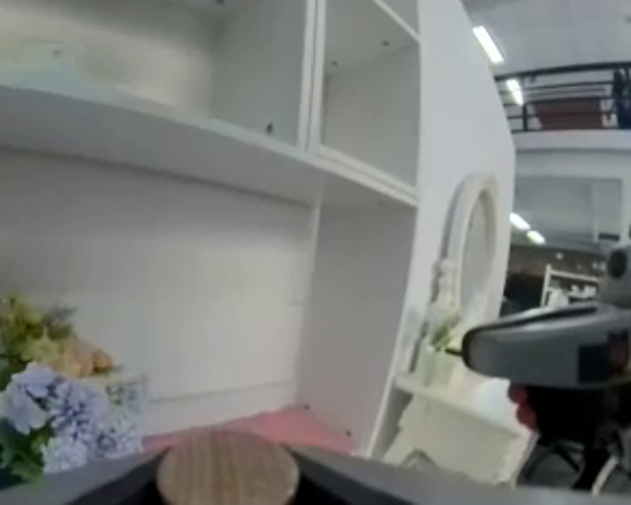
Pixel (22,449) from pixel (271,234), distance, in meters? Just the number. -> 0.571
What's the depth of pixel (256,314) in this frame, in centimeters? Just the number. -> 67.0
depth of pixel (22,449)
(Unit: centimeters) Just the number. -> 18.8
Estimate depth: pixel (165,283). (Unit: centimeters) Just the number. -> 51.7
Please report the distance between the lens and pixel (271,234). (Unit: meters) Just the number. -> 0.682
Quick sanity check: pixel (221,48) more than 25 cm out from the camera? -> yes
